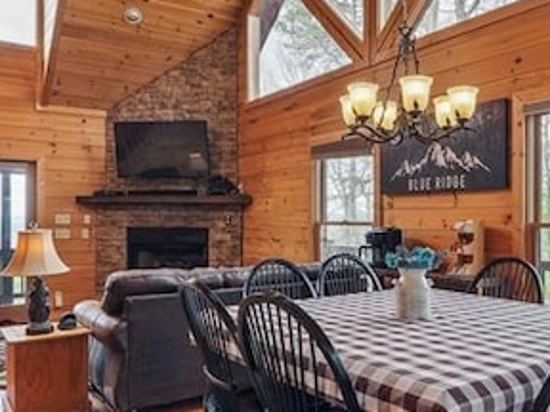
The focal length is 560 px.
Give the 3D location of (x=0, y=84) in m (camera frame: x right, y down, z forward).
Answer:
(-3.10, -1.38, 6.88)

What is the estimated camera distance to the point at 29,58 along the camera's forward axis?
22.9 ft

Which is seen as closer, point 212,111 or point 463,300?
point 463,300

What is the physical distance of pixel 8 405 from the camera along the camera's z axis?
12.5 feet

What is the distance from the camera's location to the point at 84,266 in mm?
7184

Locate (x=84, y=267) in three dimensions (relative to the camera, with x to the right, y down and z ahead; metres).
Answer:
(-2.30, 0.77, 7.18)

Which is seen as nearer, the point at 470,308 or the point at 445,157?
the point at 470,308

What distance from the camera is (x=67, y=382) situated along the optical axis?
3746 mm

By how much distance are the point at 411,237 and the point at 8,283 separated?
4875 millimetres

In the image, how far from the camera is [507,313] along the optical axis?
2341 millimetres

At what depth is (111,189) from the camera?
288 inches

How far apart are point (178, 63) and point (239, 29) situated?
90cm

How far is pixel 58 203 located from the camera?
23.3 feet

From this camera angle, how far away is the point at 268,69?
703 cm

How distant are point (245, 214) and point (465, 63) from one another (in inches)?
150

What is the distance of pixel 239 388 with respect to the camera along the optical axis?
2143 millimetres

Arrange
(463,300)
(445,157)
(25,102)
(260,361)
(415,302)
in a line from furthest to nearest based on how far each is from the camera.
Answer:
(25,102) > (445,157) > (463,300) > (415,302) > (260,361)

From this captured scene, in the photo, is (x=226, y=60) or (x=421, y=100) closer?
(x=421, y=100)

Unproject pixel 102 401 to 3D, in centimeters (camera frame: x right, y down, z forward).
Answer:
(-116, 134, 395)

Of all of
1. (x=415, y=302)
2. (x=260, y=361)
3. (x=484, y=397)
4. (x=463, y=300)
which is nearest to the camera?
(x=484, y=397)

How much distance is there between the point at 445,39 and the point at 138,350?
3236mm

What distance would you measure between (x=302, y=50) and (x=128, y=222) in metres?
3.03

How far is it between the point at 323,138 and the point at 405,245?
1.63 m
